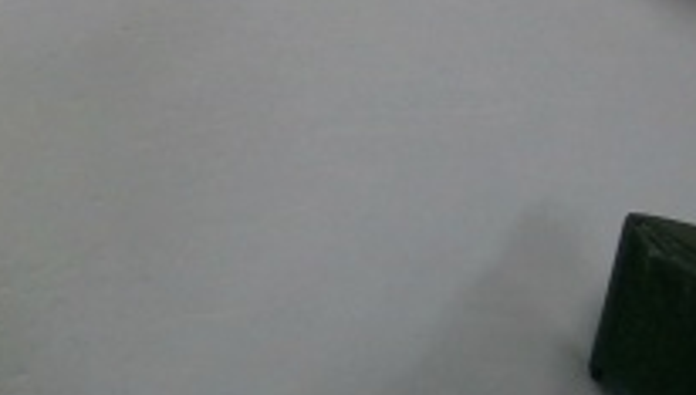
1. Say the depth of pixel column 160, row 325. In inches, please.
3.7 inches
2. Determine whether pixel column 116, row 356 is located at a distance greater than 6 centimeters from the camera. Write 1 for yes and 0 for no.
1
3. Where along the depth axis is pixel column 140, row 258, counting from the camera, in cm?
9.9 centimeters
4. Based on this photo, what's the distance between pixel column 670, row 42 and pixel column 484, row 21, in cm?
3.2 centimeters
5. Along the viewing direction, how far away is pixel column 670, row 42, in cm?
13.8 centimeters
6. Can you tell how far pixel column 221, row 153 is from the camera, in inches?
4.3 inches
